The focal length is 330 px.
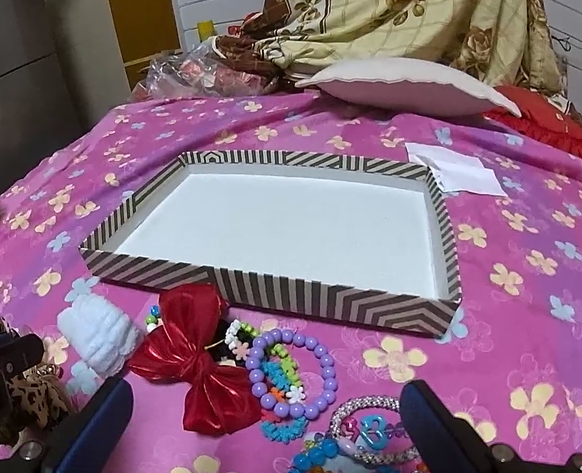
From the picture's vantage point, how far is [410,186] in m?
0.390

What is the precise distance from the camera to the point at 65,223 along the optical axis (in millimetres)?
399

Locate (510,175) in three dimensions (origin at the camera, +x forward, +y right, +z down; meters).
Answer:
(0.445, 0.358, -0.113)

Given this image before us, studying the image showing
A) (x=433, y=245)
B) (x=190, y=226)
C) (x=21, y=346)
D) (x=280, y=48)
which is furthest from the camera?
(x=280, y=48)

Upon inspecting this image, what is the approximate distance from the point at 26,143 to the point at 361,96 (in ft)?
4.324

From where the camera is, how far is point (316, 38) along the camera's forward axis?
2.996 feet

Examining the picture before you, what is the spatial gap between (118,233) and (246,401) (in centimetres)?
24.0

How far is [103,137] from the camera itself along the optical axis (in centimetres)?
68.7

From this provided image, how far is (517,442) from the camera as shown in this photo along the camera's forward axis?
0.151 meters

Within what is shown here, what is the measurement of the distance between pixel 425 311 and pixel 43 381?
296mm

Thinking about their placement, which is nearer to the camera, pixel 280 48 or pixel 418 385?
pixel 418 385

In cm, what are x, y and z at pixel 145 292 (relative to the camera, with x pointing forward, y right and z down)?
(28.2, -13.6, 5.0)

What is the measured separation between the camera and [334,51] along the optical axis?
2.852ft

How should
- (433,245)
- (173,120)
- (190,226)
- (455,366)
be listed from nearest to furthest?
(455,366)
(433,245)
(190,226)
(173,120)

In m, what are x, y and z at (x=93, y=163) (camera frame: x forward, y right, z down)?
(0.579, -0.399, -0.165)

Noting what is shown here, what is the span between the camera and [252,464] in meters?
0.162

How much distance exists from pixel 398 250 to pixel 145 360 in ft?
0.790

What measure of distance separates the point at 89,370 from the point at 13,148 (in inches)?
51.62

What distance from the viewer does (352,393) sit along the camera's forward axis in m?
0.198

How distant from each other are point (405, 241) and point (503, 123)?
582 millimetres

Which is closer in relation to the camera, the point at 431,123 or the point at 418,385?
the point at 418,385

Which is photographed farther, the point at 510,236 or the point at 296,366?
the point at 510,236

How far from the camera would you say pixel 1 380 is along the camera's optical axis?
8.4 cm
